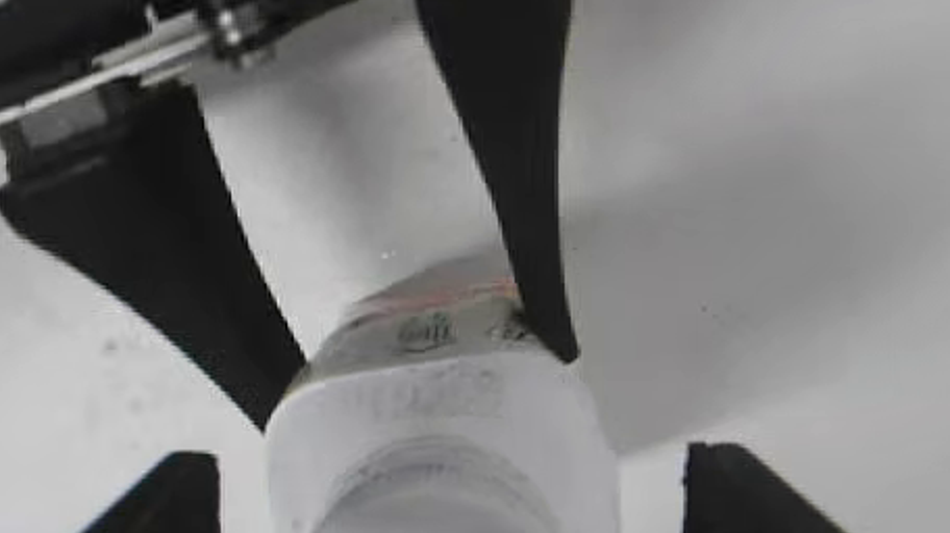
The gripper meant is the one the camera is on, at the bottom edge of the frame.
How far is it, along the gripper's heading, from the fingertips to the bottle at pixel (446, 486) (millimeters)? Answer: Roughly 15 millimeters
